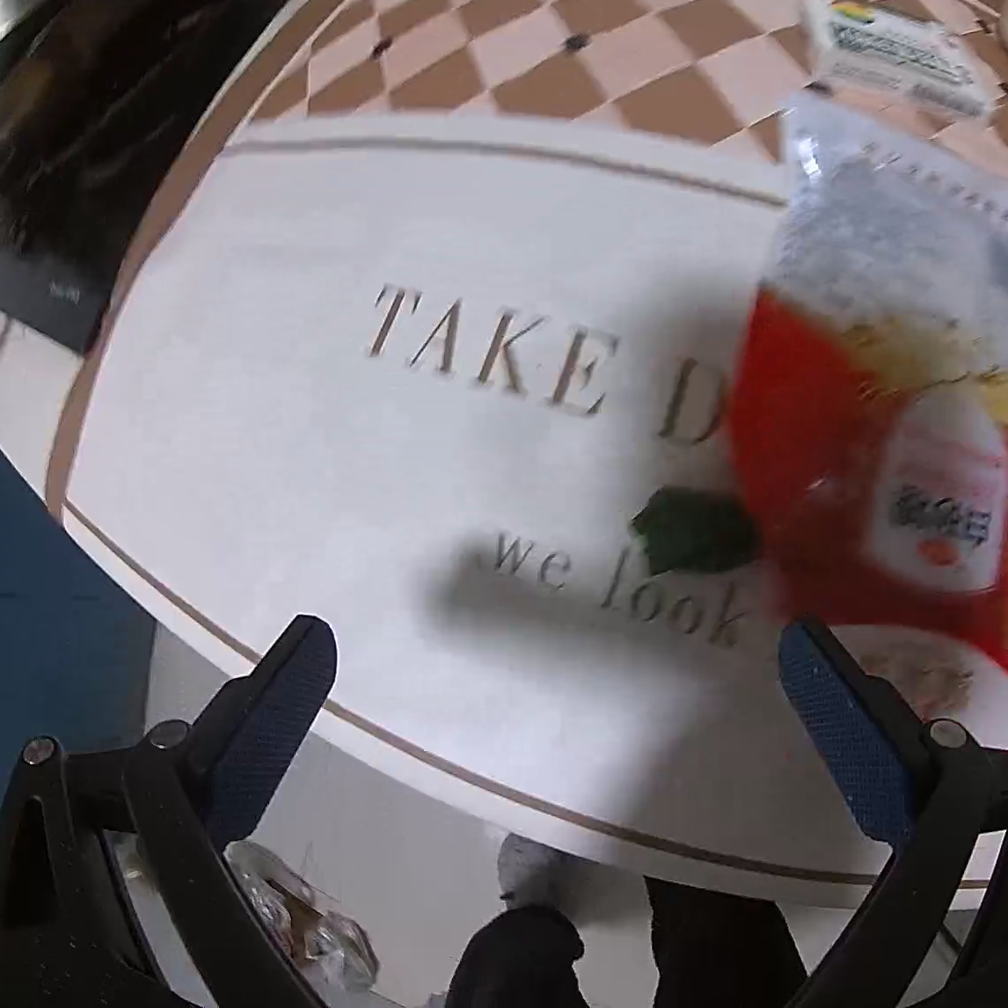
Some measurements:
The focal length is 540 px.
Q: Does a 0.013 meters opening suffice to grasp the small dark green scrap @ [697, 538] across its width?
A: no
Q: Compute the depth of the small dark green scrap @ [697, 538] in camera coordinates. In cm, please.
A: ~14.9 centimeters
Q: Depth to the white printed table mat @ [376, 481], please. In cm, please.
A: ~17.3 centimeters
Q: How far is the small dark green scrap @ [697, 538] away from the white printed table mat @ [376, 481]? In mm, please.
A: ~104 millimeters
